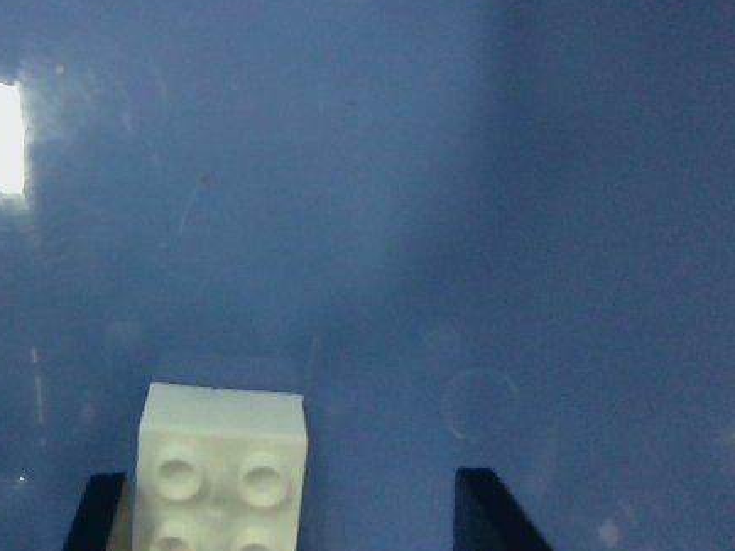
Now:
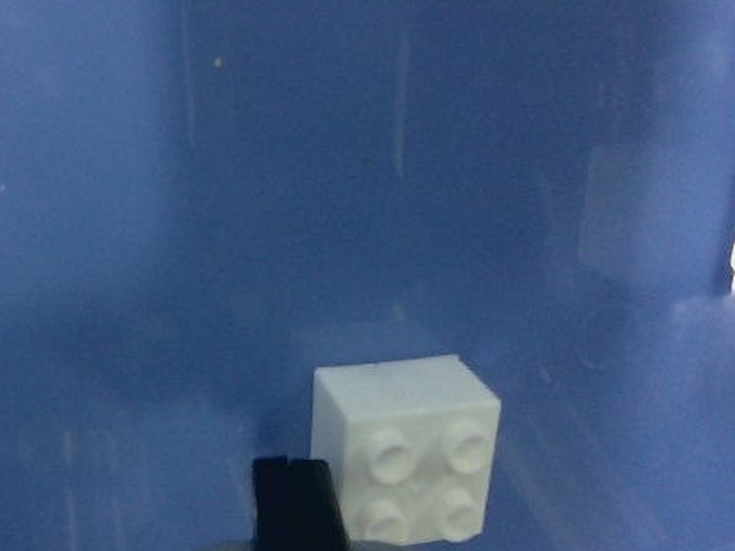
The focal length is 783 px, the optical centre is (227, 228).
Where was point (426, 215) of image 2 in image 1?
[272, 243]
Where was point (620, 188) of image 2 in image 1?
[492, 245]
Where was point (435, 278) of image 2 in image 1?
[281, 309]
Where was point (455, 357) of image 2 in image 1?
[300, 397]
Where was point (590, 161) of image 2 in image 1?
[455, 211]
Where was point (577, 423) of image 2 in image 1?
[448, 501]
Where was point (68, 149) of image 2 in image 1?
out of view
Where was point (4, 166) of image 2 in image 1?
out of view
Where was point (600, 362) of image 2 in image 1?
[475, 436]
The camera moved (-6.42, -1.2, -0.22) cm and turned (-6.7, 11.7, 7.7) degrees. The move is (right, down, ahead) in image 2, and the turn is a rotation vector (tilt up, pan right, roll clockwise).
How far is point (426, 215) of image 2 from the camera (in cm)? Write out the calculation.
In image 1: (272, 243)
Lens distortion: small
Without the rotation = (272, 243) rotated by (6.7, -11.7, -7.7) degrees = (107, 155)
Parallax in x = 107 - 426 = -319 px
Pixels from centre = 107 - 227 = -120 px
Depth = (focal length × move right - pixels from centre × move ahead) / parallax = (783 × (-6.42) - (-120) × (-0.22)) / (-319) = (-5026.86 - 26.4) / (-319) = -5053.26 / (-319) = 15.8 cm
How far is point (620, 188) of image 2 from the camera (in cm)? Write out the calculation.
In image 1: (492, 245)
Lens distortion: small
Without the rotation = (492, 245) rotated by (6.7, -11.7, -7.7) degrees = (318, 131)
Parallax in x = 318 - 620 = -302 px
Pixels from centre = 318 - 227 = 91 px
Depth = (focal length × move right - pixels from centre × move ahead) / parallax = (783 × (-6.42) - 91 × (-0.22)) / (-302) = (-5026.86 - (-20.02)) / (-302) = -5006.84 / (-302) = 16.6 cm
